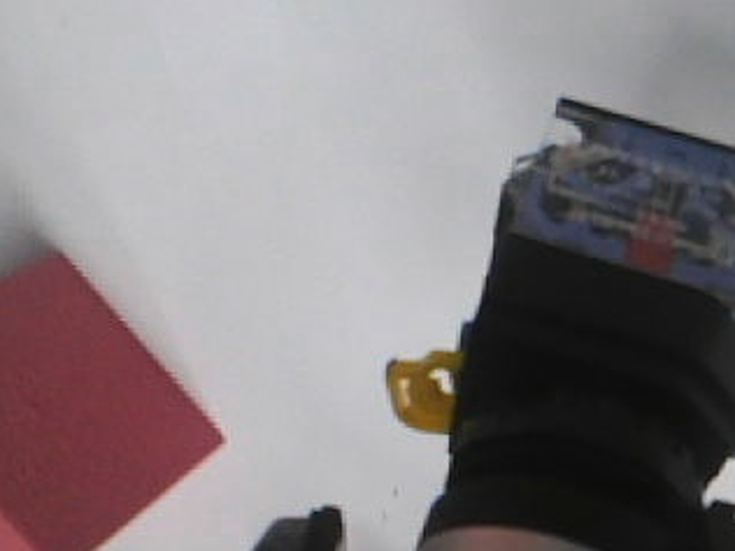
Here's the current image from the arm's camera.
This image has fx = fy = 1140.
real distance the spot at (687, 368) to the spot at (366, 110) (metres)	0.129
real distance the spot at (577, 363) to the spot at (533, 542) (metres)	0.020
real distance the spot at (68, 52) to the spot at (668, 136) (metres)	0.162
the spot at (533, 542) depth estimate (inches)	3.8
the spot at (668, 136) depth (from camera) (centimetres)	12.3
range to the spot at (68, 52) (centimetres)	25.2
